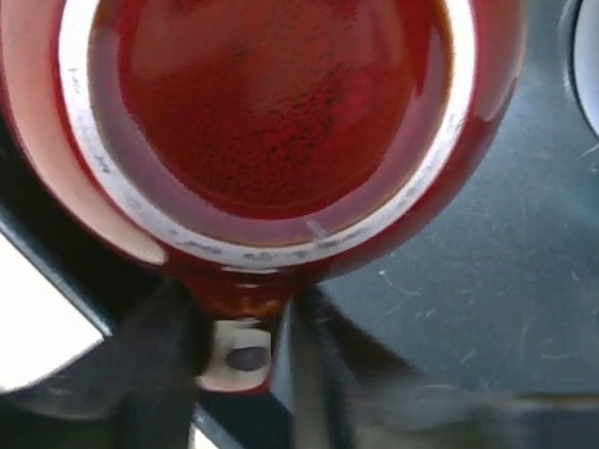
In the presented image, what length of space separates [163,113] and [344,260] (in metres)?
0.036

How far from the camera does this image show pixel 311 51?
0.087 m

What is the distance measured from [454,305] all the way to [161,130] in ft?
0.442

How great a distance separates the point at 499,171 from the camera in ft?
0.589

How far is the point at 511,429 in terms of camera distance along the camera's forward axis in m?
0.034

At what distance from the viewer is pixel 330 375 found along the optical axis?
0.084 metres

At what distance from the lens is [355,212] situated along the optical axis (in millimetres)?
91

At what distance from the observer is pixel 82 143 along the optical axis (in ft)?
0.268

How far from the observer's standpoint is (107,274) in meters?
0.161

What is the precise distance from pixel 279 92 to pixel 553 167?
4.74 inches

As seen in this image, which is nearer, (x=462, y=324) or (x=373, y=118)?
(x=373, y=118)

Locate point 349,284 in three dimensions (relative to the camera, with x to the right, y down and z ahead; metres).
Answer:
(0.015, 0.018, 0.188)

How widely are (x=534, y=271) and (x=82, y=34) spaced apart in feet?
0.522

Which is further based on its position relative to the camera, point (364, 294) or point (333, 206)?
point (364, 294)

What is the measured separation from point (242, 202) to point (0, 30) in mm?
44

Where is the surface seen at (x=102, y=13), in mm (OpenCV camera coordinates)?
(-26, -28, 78)

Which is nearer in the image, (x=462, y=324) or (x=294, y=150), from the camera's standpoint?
(x=294, y=150)

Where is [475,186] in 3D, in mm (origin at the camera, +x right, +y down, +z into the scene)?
(51, -11, 181)

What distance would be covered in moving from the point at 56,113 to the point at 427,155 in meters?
0.053

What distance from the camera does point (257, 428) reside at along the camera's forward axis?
0.188 m

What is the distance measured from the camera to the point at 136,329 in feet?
0.330
